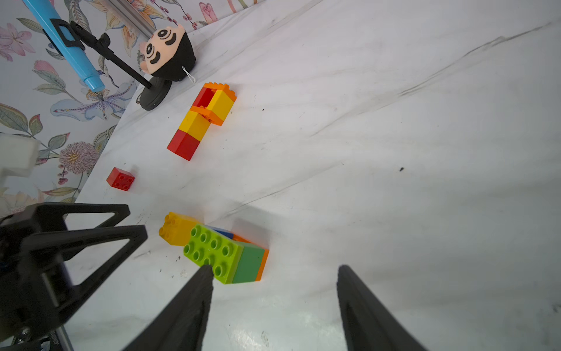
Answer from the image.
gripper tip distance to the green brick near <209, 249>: 4.5 inches
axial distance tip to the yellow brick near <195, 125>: 10.9 inches
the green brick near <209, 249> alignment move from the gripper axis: 2.5 inches to the left, 2.4 inches down
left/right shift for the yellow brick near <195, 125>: 5.5 inches to the left
